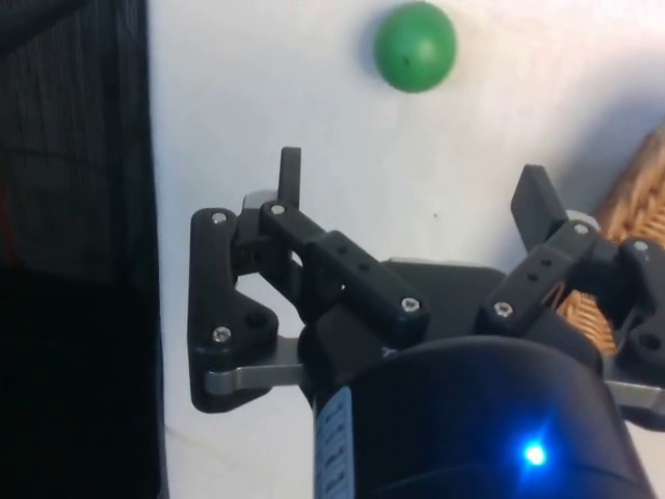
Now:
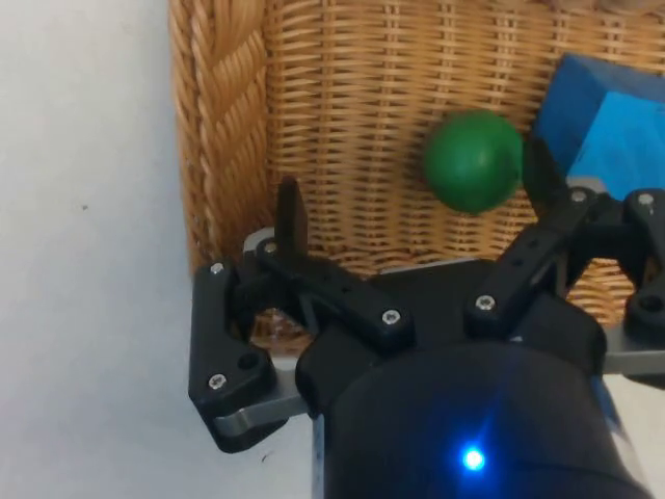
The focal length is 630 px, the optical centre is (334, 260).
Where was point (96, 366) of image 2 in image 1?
hidden
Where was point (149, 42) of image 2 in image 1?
[569, 122]
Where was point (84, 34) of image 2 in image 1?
[528, 103]
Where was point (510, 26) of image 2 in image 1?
out of view
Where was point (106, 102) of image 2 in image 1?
[508, 151]
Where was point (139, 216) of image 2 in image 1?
[470, 234]
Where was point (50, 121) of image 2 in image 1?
[458, 150]
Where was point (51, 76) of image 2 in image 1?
[483, 121]
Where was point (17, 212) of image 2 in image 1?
[383, 203]
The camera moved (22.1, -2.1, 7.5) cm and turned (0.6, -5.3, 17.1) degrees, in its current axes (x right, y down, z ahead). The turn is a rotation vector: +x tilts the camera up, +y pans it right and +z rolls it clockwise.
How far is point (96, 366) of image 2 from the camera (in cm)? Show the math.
Same point in image 1: hidden, so can't triangulate
Depth ~ 39.5 cm
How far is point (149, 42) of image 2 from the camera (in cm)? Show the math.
Same point in image 1: (569, 122)
Lens distortion: small
Corrected for the turn = (569, 122) rotated by (-0.6, 5.3, -17.1) degrees = (584, 50)
Shift in x = 584 - 149 = 435 px
Pixels from centre = 584 - 334 = 250 px
Depth = (focal length * move right - pixels from centre * move ahead) / shift = (630 * 22.1 - 250 * 7.5) / 435 = (13923 - 1875) / 435 = 12048 / 435 = 27.7 cm
